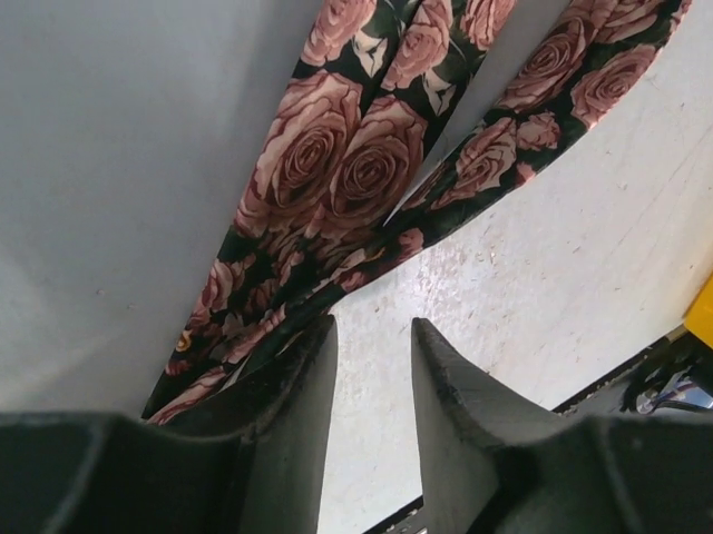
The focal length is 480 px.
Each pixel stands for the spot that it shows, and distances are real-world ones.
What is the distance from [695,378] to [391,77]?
45.5cm

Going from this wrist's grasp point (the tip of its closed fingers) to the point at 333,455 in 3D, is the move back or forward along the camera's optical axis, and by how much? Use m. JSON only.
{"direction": "forward", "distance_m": 0.056}

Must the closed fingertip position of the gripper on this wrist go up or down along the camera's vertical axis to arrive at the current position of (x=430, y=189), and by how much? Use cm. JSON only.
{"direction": "up", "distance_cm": 3.8}

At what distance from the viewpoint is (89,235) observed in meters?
0.10

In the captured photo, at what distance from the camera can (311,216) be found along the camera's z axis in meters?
0.12

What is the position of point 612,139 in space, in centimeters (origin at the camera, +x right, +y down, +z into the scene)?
(9.5, -4.8, 17.4)

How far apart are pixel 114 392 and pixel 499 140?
0.381 feet

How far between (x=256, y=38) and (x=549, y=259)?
0.518 feet

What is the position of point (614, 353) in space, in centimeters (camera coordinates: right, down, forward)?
(18.5, 6.2, 33.5)

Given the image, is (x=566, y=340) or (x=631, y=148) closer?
(x=631, y=148)

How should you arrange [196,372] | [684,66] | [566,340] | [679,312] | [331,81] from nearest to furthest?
[331,81], [196,372], [684,66], [566,340], [679,312]

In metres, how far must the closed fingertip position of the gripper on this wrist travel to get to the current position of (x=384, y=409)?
0.07

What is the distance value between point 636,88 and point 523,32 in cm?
6.8

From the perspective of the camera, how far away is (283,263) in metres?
0.12

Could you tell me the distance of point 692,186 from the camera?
0.24 meters

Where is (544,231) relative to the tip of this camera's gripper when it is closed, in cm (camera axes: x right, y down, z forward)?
(7.2, -3.2, 3.8)

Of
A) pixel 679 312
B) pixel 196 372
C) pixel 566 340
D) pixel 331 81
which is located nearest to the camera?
pixel 331 81

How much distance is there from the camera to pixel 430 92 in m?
0.11

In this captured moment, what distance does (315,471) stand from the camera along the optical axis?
0.344 ft

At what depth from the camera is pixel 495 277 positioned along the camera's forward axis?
18.9cm

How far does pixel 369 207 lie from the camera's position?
12.3cm

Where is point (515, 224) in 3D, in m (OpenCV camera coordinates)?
(0.058, -0.016, 0.173)

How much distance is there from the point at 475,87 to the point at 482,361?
14.2 centimetres

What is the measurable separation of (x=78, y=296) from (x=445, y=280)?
0.11m

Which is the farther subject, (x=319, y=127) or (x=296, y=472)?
(x=319, y=127)

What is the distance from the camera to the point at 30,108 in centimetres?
8.0
